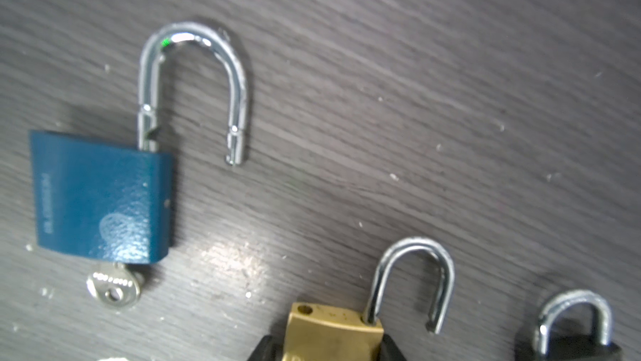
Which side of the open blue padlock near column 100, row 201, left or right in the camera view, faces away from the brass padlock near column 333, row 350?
left

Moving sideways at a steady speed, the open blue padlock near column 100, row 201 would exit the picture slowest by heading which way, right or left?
right

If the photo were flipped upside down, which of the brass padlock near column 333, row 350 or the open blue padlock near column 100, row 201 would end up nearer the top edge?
the brass padlock

